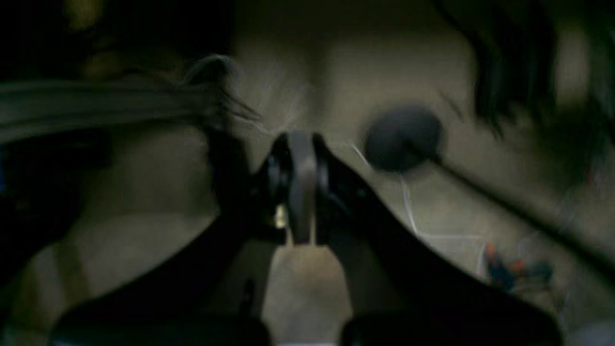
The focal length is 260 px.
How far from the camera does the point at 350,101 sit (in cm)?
30.1
